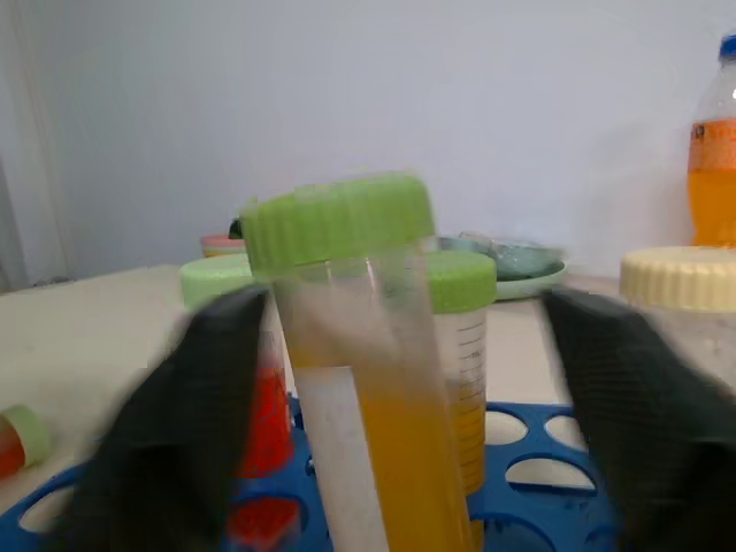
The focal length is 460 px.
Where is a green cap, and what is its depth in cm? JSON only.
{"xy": [361, 217], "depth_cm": 8.1}
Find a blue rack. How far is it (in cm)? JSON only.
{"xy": [530, 518], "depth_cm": 13.4}
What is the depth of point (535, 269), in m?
0.506
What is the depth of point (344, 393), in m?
0.088
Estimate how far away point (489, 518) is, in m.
0.135
